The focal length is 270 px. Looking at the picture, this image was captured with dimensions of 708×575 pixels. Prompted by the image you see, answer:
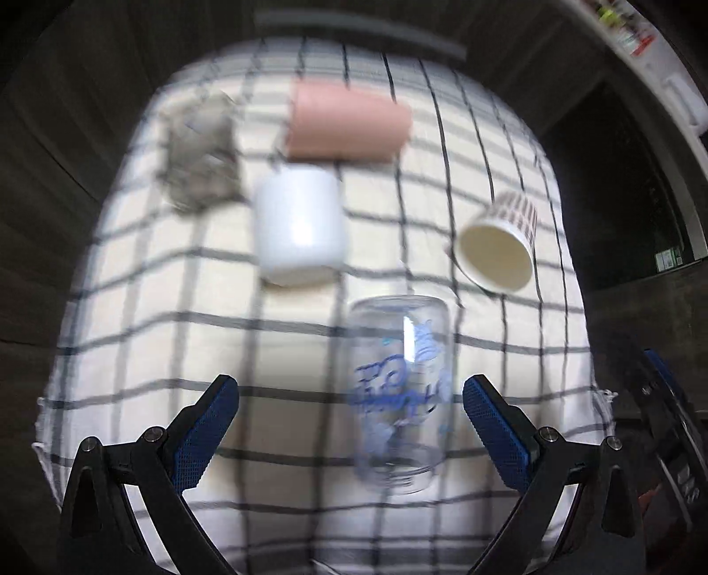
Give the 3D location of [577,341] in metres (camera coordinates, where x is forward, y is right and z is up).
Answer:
(0.256, 0.291, -0.054)

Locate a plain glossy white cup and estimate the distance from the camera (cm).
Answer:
[299,228], 15.1 cm

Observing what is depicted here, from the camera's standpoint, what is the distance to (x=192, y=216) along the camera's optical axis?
195 millimetres

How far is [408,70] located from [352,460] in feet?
1.580

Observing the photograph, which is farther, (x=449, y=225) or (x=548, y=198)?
(x=548, y=198)

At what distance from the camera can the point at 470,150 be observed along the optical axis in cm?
27.2

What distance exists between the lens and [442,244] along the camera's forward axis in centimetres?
23.7

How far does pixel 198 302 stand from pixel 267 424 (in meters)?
0.105

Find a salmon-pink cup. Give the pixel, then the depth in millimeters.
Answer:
[348,126], 184 millimeters

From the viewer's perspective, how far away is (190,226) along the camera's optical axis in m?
0.193

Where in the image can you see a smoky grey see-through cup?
(199, 162)

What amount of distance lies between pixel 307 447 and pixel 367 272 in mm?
145

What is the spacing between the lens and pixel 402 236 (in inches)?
9.04

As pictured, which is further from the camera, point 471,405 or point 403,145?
point 403,145

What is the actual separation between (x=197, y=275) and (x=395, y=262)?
6.33 inches

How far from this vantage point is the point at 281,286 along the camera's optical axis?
200 mm

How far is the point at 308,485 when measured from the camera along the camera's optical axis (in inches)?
6.85

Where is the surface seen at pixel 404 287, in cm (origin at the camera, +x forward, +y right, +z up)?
(21.9, 4.4, 1.0)

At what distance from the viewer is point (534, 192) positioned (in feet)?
0.935
